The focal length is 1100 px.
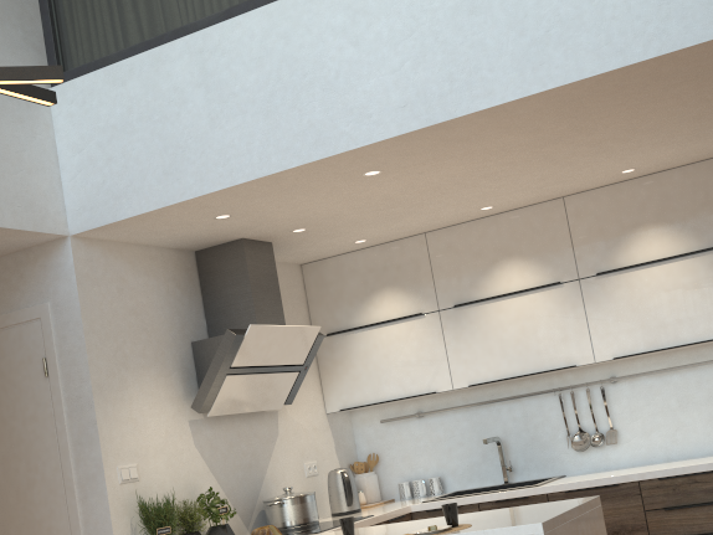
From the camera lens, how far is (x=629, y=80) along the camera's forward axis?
4.11m

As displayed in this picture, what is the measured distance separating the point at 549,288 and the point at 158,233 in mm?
2211

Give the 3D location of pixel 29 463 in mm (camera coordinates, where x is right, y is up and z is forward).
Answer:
(-1518, -912, 5108)

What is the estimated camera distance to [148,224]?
16.7 ft

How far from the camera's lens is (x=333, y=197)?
17.1ft

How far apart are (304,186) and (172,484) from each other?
161 cm

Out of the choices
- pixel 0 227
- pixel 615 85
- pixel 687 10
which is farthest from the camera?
pixel 0 227

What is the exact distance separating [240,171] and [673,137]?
6.72 feet

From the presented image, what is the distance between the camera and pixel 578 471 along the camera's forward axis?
634cm

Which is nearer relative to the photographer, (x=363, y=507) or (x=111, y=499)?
(x=111, y=499)

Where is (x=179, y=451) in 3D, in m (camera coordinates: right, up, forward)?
(-0.87, -0.91, 5.41)

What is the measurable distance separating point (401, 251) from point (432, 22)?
8.06 ft

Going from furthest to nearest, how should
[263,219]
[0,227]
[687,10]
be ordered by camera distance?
[263,219] > [0,227] > [687,10]

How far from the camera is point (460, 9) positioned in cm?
424

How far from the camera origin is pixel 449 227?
6.47 metres

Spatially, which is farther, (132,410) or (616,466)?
(616,466)

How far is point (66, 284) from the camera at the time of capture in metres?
5.06

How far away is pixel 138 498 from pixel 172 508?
17cm

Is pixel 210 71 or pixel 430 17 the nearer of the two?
pixel 430 17

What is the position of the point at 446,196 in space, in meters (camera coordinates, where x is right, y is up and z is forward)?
(0.46, 0.36, 5.63)

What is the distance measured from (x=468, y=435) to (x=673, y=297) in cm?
156

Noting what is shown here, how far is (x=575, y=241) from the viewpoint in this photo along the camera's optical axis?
6105mm

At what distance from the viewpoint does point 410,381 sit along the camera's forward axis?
6.52 metres
